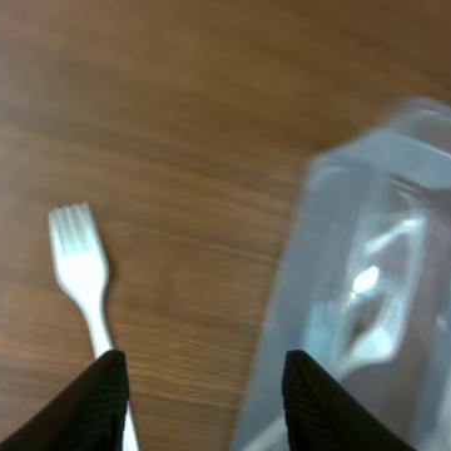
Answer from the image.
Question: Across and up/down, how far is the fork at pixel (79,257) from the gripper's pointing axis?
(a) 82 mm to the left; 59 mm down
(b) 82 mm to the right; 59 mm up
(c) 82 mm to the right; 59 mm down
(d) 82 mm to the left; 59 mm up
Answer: a

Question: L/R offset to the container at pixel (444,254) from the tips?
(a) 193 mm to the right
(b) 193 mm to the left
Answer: a

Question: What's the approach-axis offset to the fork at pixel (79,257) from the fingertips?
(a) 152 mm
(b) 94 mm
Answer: a

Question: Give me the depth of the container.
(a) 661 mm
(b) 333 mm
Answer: b

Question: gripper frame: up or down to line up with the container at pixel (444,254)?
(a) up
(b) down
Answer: b

